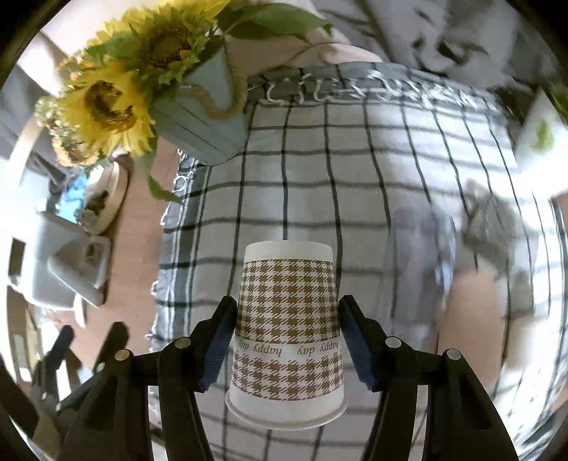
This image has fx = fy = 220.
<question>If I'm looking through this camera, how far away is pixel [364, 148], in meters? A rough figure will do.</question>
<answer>Roughly 0.26 meters</answer>
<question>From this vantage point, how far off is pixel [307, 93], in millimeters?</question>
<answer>Roughly 299 millimeters</answer>
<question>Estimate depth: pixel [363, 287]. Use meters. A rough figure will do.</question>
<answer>Roughly 0.22 meters</answer>
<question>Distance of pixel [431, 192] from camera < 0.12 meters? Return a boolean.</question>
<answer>False</answer>
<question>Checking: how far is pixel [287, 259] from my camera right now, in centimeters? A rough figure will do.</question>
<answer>Roughly 11 centimeters</answer>
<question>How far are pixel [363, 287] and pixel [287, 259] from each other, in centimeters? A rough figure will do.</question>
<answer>Roughly 14 centimeters</answer>
